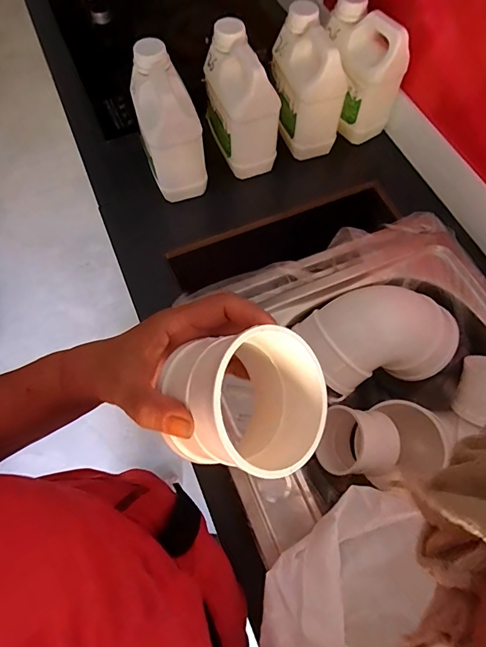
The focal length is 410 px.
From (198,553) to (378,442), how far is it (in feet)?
0.81

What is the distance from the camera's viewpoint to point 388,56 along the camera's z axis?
56.3 centimetres

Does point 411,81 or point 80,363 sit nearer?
point 80,363

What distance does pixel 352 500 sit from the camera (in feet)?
1.39

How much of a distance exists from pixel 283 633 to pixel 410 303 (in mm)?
373

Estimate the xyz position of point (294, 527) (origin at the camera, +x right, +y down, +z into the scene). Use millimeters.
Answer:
(57, 229, 456)

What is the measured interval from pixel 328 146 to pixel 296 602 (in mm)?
638

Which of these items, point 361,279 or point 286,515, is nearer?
point 286,515

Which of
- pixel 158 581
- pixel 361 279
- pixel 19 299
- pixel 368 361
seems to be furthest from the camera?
pixel 19 299

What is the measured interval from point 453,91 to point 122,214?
0.57 metres

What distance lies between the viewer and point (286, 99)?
0.63 meters

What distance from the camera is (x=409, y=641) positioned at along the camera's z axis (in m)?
0.23

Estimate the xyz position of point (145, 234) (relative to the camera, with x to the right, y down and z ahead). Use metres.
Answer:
(-0.170, -0.155, 0.709)

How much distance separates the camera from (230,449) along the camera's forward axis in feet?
0.68

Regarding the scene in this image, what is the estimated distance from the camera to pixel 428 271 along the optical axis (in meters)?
0.57

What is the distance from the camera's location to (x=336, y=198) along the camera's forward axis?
664 millimetres

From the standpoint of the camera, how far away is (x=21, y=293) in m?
1.68

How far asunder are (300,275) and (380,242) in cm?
12.5

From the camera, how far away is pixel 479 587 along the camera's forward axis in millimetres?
187

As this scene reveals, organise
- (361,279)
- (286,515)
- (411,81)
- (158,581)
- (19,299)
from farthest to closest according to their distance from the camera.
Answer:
(19,299) > (411,81) > (361,279) > (286,515) > (158,581)

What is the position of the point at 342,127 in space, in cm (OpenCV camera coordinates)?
(16.2, -32.1, 66.4)

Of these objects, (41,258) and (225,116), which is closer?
(225,116)

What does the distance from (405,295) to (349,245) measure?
11.6 centimetres
